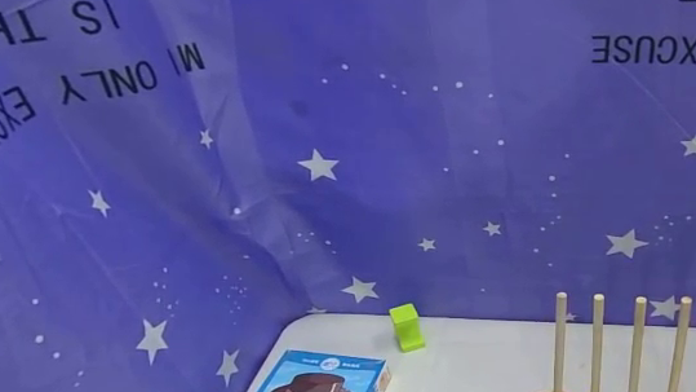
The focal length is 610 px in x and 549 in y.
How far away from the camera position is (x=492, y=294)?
0.741m

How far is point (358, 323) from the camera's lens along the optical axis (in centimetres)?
79.9

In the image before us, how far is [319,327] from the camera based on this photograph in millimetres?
810

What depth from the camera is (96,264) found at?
0.573 metres

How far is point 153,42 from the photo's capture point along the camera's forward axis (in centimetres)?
61.0

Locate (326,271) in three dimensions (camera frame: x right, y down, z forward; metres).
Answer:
(-0.025, 0.106, 0.788)

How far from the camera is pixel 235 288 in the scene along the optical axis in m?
0.761

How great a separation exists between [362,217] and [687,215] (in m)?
0.364

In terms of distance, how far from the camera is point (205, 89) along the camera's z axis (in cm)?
65.4

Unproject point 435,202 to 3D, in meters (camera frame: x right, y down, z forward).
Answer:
(0.094, 0.008, 0.670)

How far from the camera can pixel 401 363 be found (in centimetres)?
74.8

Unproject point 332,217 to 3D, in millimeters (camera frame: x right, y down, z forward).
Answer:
(-15, 28, 733)

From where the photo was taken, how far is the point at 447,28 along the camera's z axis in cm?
54.3
